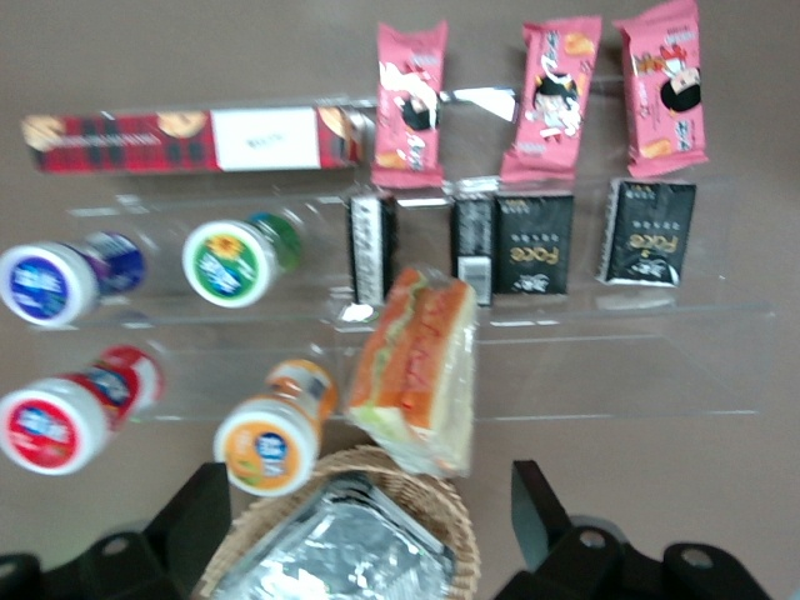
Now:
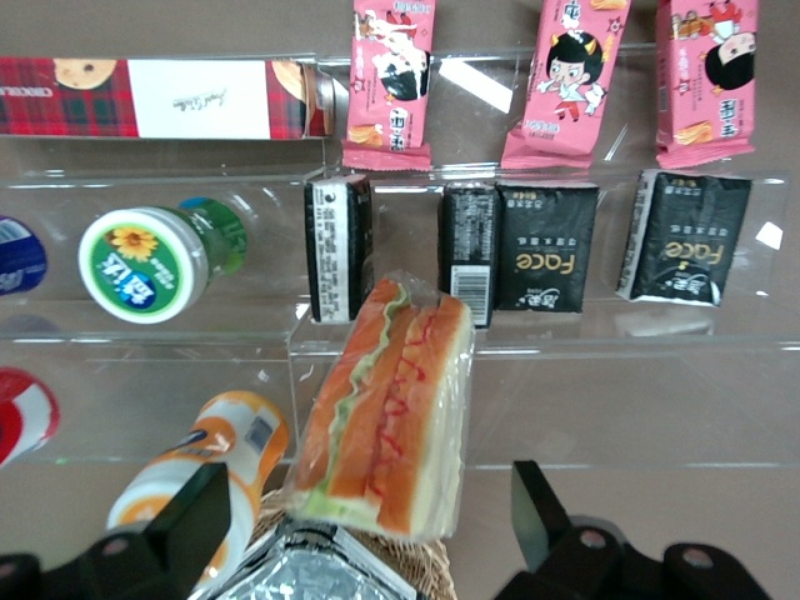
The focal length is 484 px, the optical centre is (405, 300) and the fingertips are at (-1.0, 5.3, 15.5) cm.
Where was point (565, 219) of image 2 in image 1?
[548, 220]
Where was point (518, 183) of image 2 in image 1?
[510, 193]
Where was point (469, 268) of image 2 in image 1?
[473, 259]
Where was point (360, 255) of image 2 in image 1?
[390, 253]
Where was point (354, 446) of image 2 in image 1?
[389, 379]
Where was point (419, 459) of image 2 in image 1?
[437, 387]
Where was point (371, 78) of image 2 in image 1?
[394, 115]
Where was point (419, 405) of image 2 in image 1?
[436, 353]
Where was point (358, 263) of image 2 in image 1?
[388, 258]
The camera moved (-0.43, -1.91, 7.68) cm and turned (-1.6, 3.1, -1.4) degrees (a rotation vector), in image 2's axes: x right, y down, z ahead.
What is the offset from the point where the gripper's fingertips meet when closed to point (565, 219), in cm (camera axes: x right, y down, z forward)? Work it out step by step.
Match in image 1: (548, 220)
Lens distortion: small
With the camera's turn undone = (548, 220) rotated by (1.6, -3.1, 1.4) degrees = (523, 210)
Parallax in x = 523 - 565 = -42 px
Pixels from centre = 523 - 405 = 118 px
Depth = (focal length * move right - pixels from centre * move ahead) / parallax = (484 * (-0.43) - 118 * 7.68) / (-42) = (-208.12 - 906.24) / (-42) = -1114.36 / (-42) = 26.5 cm
Right of the camera = (x - centre x) * depth / focal length = (565 - 405) * 26.5 / 484 = 8.8 cm
Down from the camera = (y - centre y) * depth / focal length = (219 - 300) * 26.5 / 484 = -4.4 cm
From the fingertips = (right, down, depth) - fingertips = (8.8, -4.4, 26.5) - (-1.0, 5.3, 15.5) = (9.8, -9.7, 11.0) cm
Would the fingertips close on that exact spot? no
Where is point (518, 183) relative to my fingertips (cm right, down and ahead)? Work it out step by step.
Match in image 1: (510, 193)
Lens distortion: small
With the camera's turn undone = (510, 193) rotated by (1.6, -3.1, 1.4) degrees = (486, 182)
Parallax in x = 486 - 518 = -32 px
Pixels from centre = 486 - 405 = 81 px
Depth = (focal length * move right - pixels from centre * move ahead) / parallax = (484 * (-0.43) - 81 * 7.68) / (-32) = (-208.12 - 622.08) / (-32) = -830.2 / (-32) = 25.9 cm
Right of the camera = (x - centre x) * depth / focal length = (518 - 405) * 25.9 / 484 = 6.0 cm
Down from the camera = (y - centre y) * depth / focal length = (183 - 300) * 25.9 / 484 = -6.3 cm
From the fingertips = (right, down, depth) - fingertips = (6.0, -6.3, 25.9) - (-1.0, 5.3, 15.5) = (7.0, -11.6, 10.4) cm
Would the fingertips close on that exact spot? no
